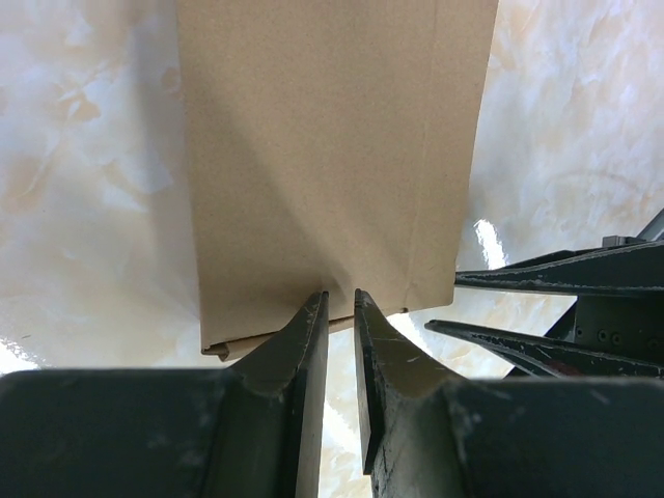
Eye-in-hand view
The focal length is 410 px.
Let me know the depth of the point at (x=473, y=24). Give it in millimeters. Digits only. 144
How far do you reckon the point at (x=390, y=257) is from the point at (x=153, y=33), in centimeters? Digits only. 11.0
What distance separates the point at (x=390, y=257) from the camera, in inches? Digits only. 6.2
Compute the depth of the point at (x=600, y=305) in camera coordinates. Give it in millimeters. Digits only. 189
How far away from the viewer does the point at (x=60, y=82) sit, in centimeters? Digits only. 11.6
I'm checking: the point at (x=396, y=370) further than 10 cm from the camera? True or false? false
